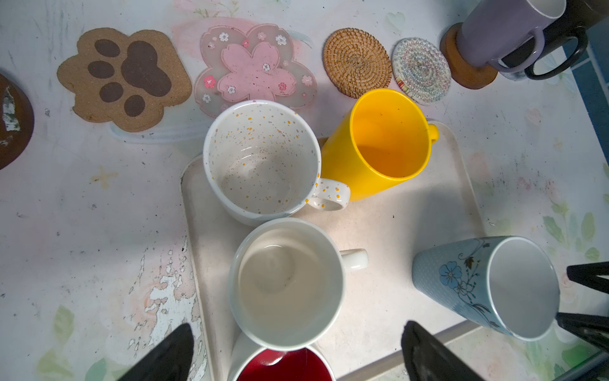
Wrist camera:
### Once the picture is given a quarter turn to the left, is the light blue mug at (519, 291) positioned higher or lower than the brown disc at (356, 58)?
higher

### If the robot pushed the light blue mug at (519, 291) sideways toward the brown disc, would it push to the left or right, as seen by the camera?
left

### A horizontal line sweeps down the photo from the top edge. Which of the brown disc or the speckled cream mug at (261, 146) does it touch first?
the brown disc

### Were both items moved onto the same ray from the camera without changing their distances, which would be the occluder, the light blue mug at (519, 291) or the brown disc?
the light blue mug

### Would a leftward sideways sweep of the gripper, in the camera's view, be the direction that could clip the speckled cream mug at (261, 146)?
yes

### If a torch held at the camera lights two identical objects, which ends up lit more strongly, the brown disc or the light blue mug at (519, 291)?
the light blue mug

